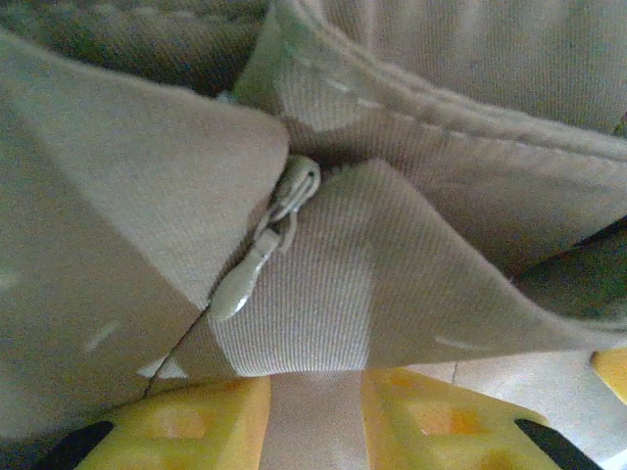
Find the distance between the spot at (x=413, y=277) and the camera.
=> Roughly 65 mm.
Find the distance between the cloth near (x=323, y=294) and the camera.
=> Roughly 64 mm.
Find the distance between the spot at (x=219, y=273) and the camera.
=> Roughly 62 mm.
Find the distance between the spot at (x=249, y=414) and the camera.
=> Roughly 72 mm.
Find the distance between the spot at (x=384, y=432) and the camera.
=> Roughly 70 mm.
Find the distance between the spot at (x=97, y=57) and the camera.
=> Roughly 52 mm.
